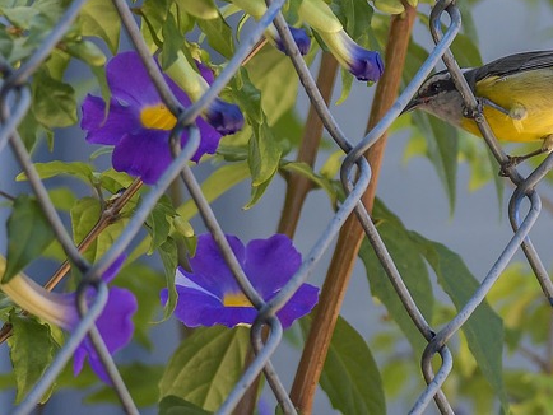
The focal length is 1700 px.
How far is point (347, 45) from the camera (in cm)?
56.3
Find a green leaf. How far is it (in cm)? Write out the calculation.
Location: (481, 317)
Endpoints: (416, 233), (506, 404)
Size in pixels = √((506 - 416)² + (404 - 233)²) = 193 px
Physical size ≈ 7.5 cm
Distance from the camera = focal length · physical size / size in pixels = 1700 · 7.5 / 193 = 66.1 cm
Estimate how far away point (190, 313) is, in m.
0.595
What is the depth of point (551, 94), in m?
0.690
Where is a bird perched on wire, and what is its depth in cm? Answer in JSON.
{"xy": [530, 91], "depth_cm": 68.7}
